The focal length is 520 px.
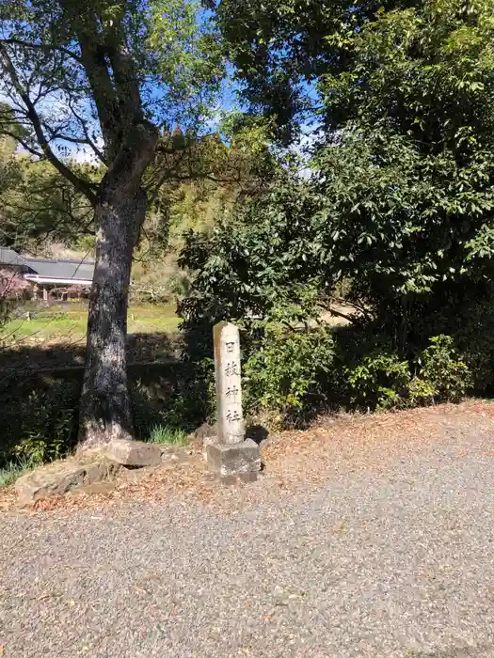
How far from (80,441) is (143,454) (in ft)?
6.86

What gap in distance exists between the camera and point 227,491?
4.82 meters

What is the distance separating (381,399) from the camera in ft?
26.6

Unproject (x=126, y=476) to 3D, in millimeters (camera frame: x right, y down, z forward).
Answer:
(-1215, 1486, 5242)

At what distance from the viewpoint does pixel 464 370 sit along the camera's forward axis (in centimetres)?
836

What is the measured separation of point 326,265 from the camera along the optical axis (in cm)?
736

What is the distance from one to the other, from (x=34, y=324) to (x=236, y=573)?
9916 mm

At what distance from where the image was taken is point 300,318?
23.6ft

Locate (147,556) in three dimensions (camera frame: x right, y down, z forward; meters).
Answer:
(-0.69, 1.57, 3.59)

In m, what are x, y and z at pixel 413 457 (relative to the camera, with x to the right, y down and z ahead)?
(1.87, 1.44, 5.82)

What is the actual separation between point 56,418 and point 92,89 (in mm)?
4484

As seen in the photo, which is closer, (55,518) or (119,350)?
(55,518)

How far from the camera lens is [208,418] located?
24.3 feet

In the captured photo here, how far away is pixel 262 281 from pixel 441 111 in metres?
3.50

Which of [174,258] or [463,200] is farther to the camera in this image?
[174,258]

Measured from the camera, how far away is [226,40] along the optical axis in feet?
30.8

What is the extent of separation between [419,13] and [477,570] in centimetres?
749

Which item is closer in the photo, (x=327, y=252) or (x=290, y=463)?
(x=290, y=463)

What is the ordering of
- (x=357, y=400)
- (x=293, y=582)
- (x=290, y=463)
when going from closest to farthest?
1. (x=293, y=582)
2. (x=290, y=463)
3. (x=357, y=400)

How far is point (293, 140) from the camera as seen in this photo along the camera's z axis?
9742 mm

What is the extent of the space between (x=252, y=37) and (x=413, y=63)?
11.9ft

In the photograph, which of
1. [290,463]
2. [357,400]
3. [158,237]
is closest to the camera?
[290,463]

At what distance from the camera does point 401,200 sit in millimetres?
6680
